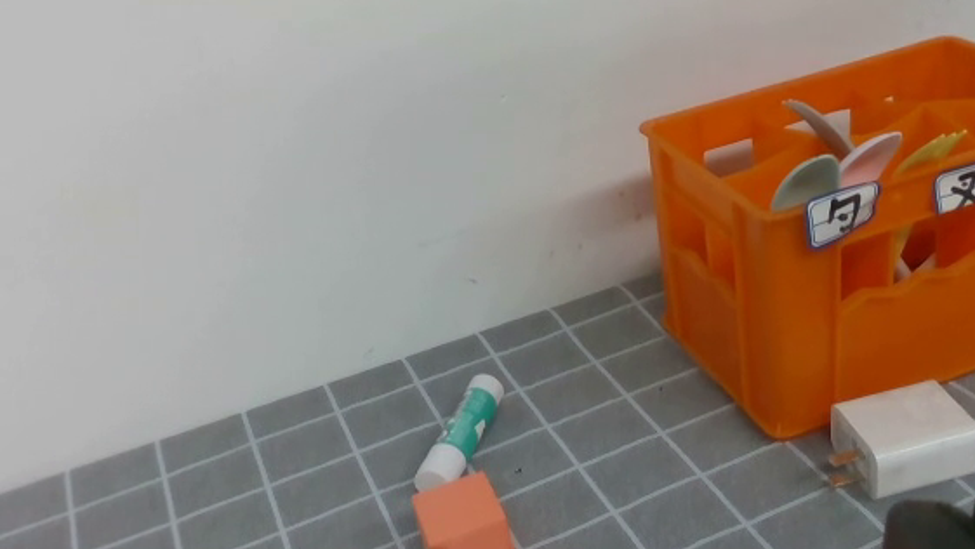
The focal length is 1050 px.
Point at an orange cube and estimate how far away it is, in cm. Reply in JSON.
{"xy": [461, 518], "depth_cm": 46.6}
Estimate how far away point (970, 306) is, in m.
0.538
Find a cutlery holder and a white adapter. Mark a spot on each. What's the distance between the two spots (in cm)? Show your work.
Cutlery holder: at (789, 306), depth ≈ 49.5 cm
White adapter: at (909, 436), depth ≈ 48.8 cm
Offset in the image plane ≈ 8.0 cm
Depth offset = 49.5 - 48.8 = 0.7 cm
Straight-line distance = √(offset in the image plane² + depth offset²) = √(8.0² + 0.7²) = 8.0 cm
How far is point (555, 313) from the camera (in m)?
0.667
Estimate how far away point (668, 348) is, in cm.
61.9
